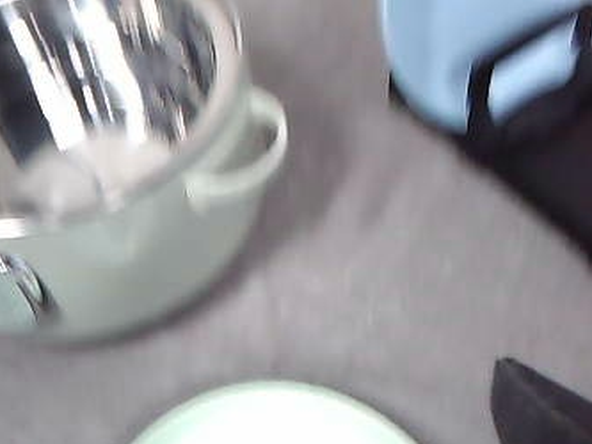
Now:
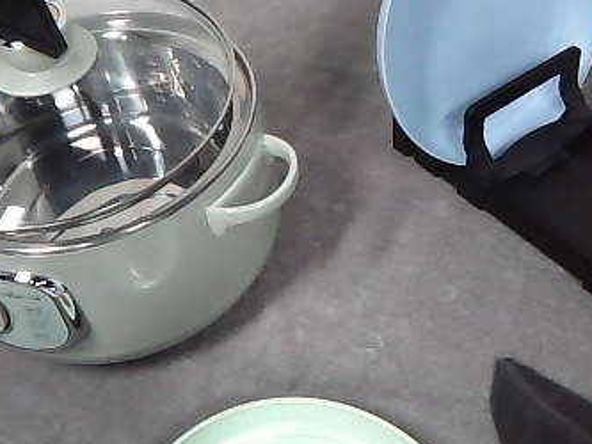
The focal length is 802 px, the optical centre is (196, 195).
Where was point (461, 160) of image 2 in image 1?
[462, 125]
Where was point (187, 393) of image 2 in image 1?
[163, 373]
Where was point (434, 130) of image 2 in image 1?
[436, 85]
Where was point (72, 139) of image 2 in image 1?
[38, 88]
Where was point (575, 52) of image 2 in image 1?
out of view
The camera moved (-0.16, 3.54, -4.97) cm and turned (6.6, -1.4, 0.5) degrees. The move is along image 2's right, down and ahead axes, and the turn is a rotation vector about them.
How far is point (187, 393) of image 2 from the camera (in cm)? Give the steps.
Same point in image 1: (163, 373)
Lens distortion: small
With the camera's turn undone = (163, 373) rotated by (-6.6, 1.4, -0.5) degrees = (184, 473)
Disparity in y = 473 - 393 = 80 px
Pixels from centre = 473 - 195 = 278 px
Depth = (focal length · move down - pixels from centre · move ahead) / disparity = (802 · 3.54 - 278 · (-4.97)) / 80 = (2839.08 - (-1381.66)) / 80 = 4220.74 / 80 = 52.8 cm
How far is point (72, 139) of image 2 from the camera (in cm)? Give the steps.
Same point in image 1: (38, 88)
Lens distortion: small
With the camera's turn undone = (38, 88) rotated by (-6.6, 1.4, -0.5) degrees = (59, 183)
Disparity in y = 183 - 139 = 44 px
Pixels from centre = 183 - 195 = -12 px
Depth = (focal length · move down - pixels from centre · move ahead) / disparity = (802 · 3.54 - (-12) · (-4.97)) / 44 = (2839.08 - 59.64) / 44 = 2779.44 / 44 = 63.2 cm
